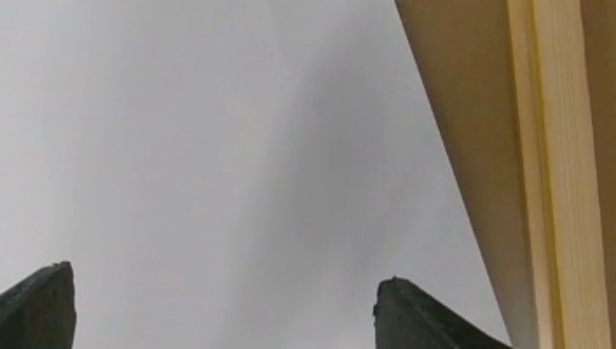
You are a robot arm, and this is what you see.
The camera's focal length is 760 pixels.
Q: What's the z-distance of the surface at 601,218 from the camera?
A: 26.1 cm
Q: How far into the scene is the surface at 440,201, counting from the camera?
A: 28.3 cm
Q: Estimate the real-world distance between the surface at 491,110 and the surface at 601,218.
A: 5.3 cm
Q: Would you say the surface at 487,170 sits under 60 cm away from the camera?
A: yep
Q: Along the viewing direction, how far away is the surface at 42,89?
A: 29.6 cm
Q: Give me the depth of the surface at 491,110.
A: 28.1 cm
